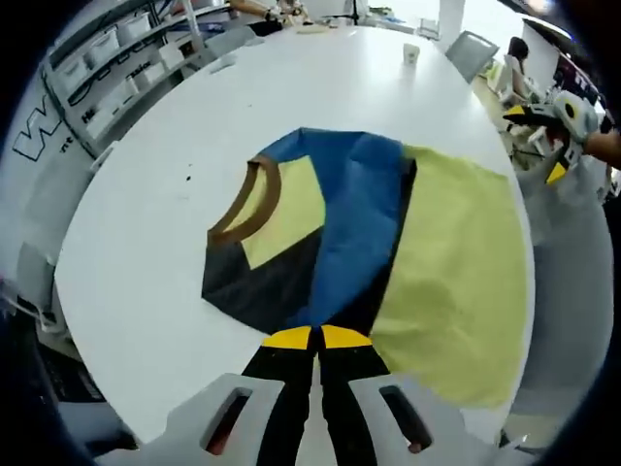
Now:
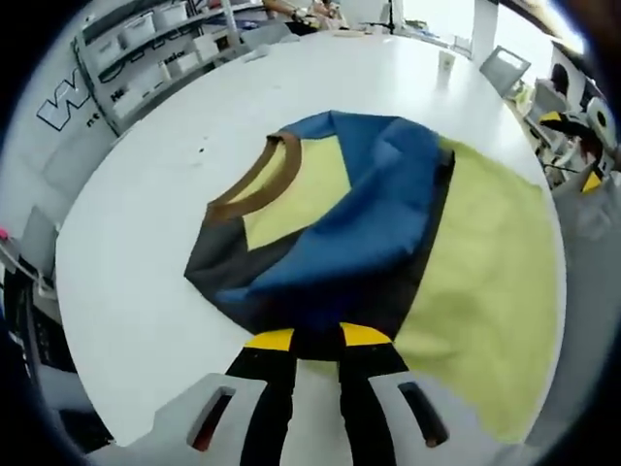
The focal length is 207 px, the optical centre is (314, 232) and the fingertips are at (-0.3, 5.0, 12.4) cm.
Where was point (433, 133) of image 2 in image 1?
[397, 143]
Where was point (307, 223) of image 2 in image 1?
[295, 241]
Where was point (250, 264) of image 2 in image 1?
[255, 281]
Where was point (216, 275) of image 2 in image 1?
[230, 293]
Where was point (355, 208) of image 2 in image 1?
[333, 223]
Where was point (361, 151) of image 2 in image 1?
[332, 169]
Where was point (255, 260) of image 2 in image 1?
[258, 277]
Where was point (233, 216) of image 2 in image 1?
[232, 242]
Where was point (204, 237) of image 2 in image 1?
[211, 262]
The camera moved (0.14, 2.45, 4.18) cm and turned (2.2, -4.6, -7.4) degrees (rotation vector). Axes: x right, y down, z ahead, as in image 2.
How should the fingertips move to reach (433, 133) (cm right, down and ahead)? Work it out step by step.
In image 1: (397, 143)
Lens distortion: too large to triangulate
Depth: about 20.2 cm
Right of the camera: about 14.7 cm
Down from the camera: about -12.2 cm
Offset = (right, down, depth) - fingertips = (14.7, -12.2, 20.2) - (-0.3, 5.0, 12.4) = (15.0, -17.2, 7.8) cm
Between the fingers? no
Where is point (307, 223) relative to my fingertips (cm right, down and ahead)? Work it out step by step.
In image 1: (295, 241)
Lens distortion: small
Corrected for the turn = (295, 241) rotated by (-2.2, 4.6, 7.4) degrees = (310, 247)
Disparity in y = 247 - 223 = 24 px
Pixels from centre = 247 - 232 = 15 px
Depth = (focal length * move down - pixels from centre * move ahead) / disparity = (207 * 2.45 - 15 * 4.18) / 24 = (507.15 - 62.7) / 24 = 444.45 / 24 = 18.5 cm
Right of the camera = (x - centre x) * depth / focal length = (307 - 314) * 18.5 / 207 = -0.6 cm
Down from the camera = (y - centre y) * depth / focal length = (223 - 232) * 18.5 / 207 = -0.8 cm
Offset = (right, down, depth) - fingertips = (-0.6, -0.8, 18.5) - (-0.3, 5.0, 12.4) = (-0.3, -5.8, 6.1) cm
Between the fingers? no
